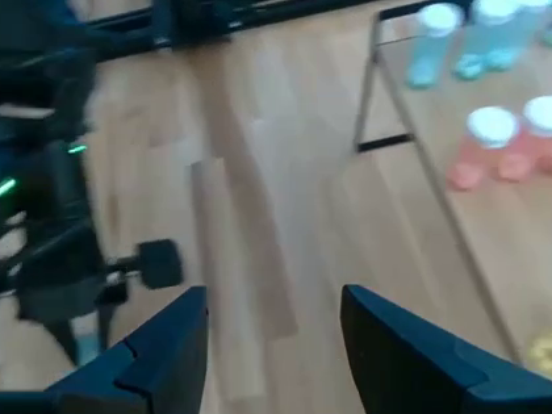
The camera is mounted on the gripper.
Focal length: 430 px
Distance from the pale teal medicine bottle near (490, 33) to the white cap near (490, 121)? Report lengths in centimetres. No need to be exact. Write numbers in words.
Eleven centimetres.
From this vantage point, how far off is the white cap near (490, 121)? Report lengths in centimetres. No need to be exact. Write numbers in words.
Twenty-six centimetres.
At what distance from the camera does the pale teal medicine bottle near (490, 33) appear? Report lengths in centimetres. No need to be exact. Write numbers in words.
Thirty-two centimetres.
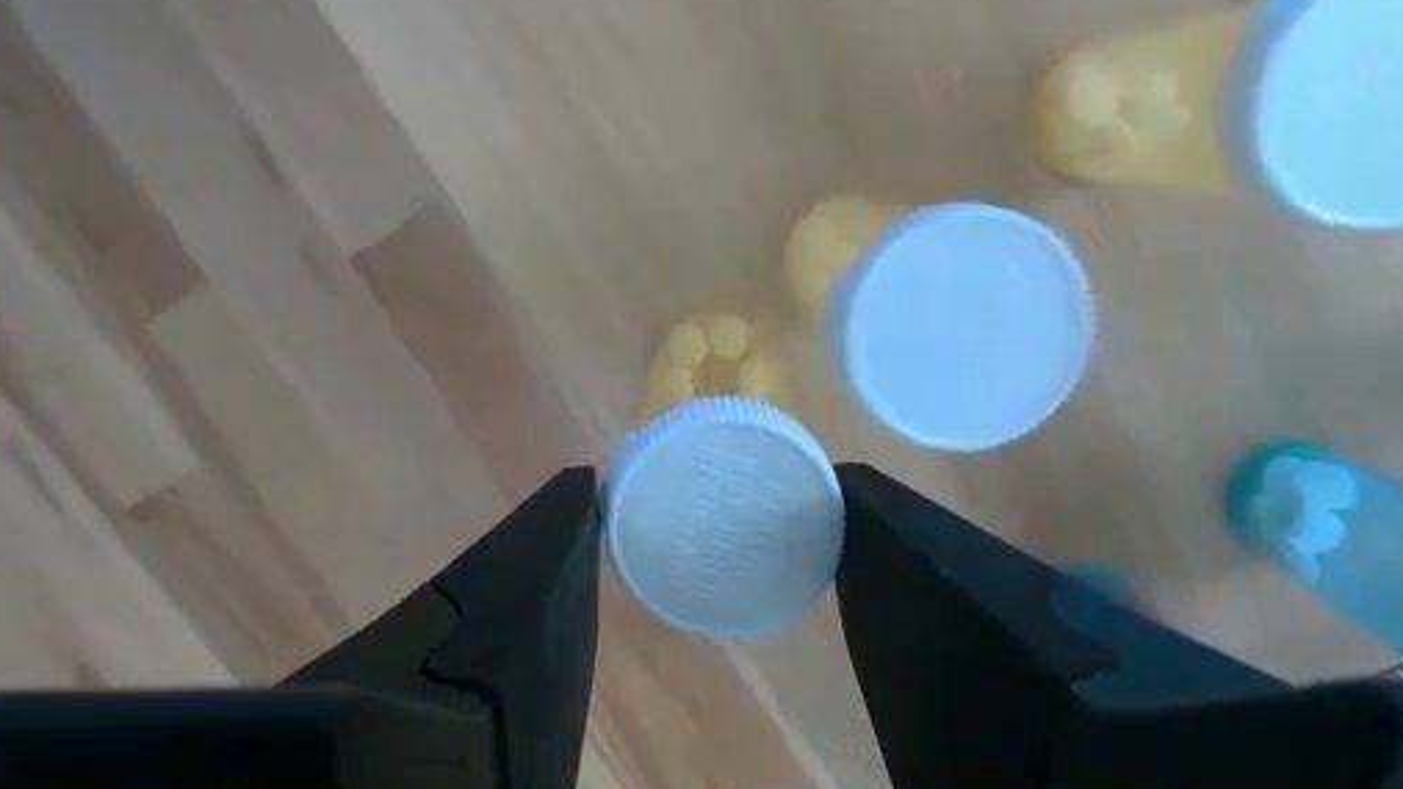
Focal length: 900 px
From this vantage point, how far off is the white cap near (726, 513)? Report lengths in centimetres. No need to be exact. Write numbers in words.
Ten centimetres.
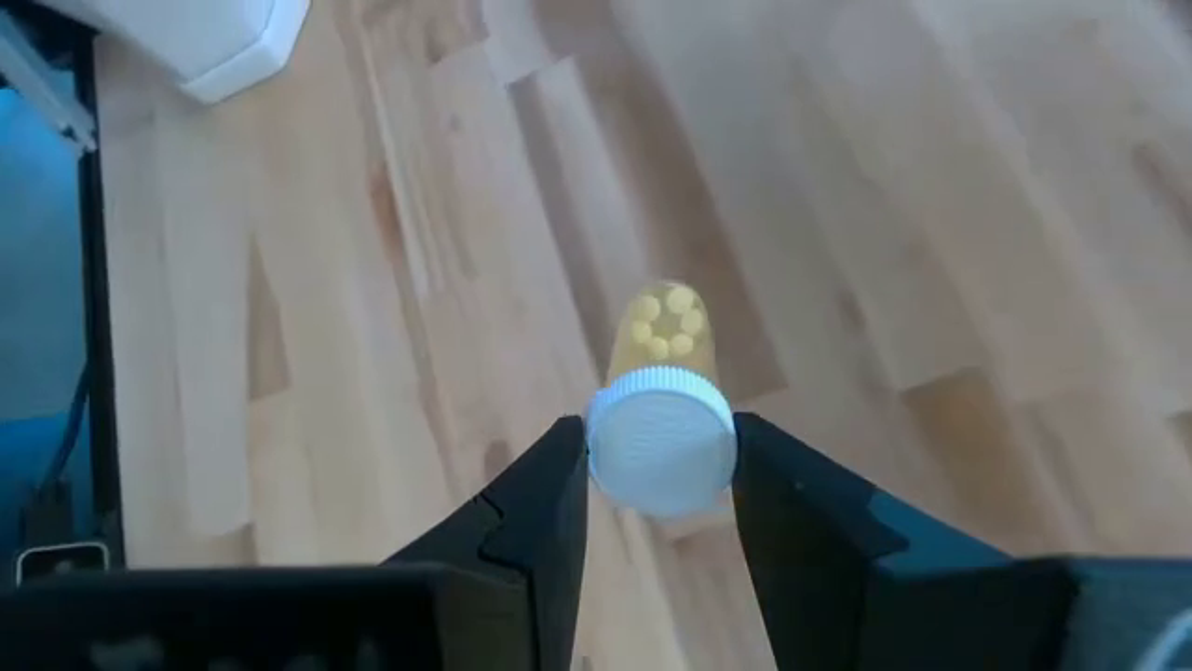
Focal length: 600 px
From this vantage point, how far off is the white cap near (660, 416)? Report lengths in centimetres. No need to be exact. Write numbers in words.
Ten centimetres.
